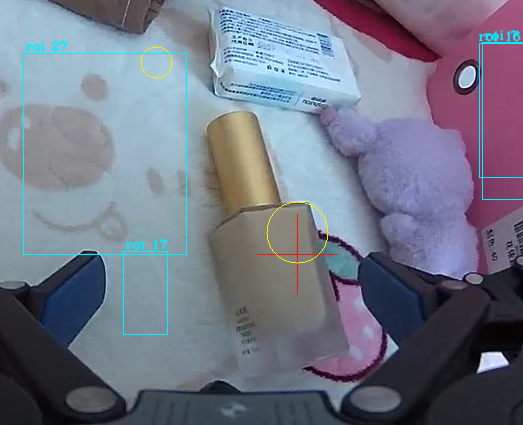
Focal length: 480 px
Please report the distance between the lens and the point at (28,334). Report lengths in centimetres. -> About 8 cm
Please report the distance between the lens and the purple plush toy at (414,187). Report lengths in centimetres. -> About 23 cm
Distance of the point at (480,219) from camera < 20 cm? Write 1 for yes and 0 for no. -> 0
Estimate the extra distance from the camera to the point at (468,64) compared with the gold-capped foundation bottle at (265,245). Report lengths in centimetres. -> About 12 cm
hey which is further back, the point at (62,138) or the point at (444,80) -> The point at (444,80)
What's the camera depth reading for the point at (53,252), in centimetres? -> About 16 cm
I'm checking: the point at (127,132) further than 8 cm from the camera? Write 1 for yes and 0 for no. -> 1
